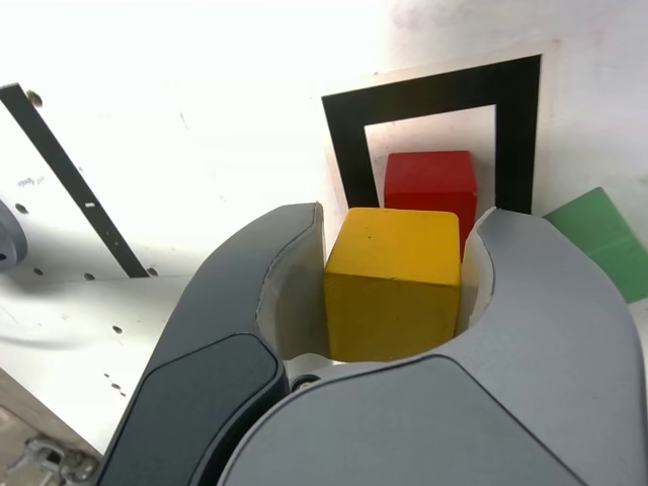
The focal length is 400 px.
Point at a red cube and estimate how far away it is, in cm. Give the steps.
Position in the image: (426, 181)
Edges: (385, 204), (476, 204)
Span in the image = 476 - 385 = 91 px
Real span ≈ 3.9 cm
Depth = focal length · real span / span in the image = 400 · 3.9 / 91 = 17.1 cm
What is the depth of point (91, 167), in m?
0.251
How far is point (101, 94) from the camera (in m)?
0.218
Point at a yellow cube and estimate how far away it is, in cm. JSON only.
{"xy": [392, 289], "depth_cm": 11.1}
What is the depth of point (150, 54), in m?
0.198
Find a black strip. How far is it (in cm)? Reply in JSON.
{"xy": [46, 149], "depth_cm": 25.0}
